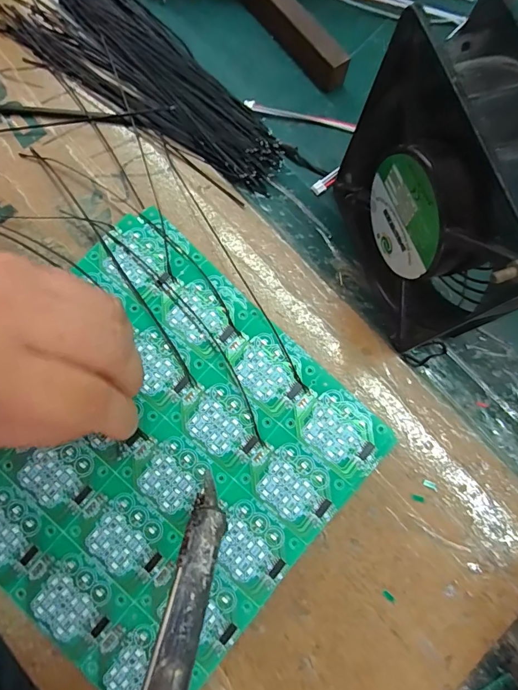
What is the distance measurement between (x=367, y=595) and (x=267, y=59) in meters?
0.354

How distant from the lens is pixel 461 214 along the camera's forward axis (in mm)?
169

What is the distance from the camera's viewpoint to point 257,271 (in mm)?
251

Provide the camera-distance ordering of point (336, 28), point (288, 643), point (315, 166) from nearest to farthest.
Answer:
point (288, 643) < point (315, 166) < point (336, 28)

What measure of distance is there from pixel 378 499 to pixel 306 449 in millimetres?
51

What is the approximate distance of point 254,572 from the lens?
201mm

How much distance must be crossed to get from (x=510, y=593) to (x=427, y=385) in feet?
0.382

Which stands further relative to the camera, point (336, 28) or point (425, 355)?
point (336, 28)

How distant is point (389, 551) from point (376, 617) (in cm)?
3.3

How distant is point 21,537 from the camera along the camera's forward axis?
0.199 m

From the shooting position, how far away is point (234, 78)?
0.292 m

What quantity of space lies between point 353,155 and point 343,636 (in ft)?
0.854

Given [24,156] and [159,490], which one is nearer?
[159,490]

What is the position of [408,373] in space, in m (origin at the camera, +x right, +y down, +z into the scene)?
(0.089, 0.018, 0.241)

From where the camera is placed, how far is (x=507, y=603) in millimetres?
216

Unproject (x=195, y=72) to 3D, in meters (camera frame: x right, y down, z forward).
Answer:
(-0.044, -0.183, 0.268)

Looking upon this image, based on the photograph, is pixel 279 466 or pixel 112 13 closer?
pixel 279 466

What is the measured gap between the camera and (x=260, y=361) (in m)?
0.225

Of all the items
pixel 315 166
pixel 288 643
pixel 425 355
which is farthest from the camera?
pixel 315 166

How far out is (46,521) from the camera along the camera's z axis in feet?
0.660

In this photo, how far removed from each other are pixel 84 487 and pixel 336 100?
30.0 cm

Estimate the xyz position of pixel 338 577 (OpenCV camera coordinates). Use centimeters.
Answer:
(4.2, 12.5, 21.4)

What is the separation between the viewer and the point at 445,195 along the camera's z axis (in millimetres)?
171
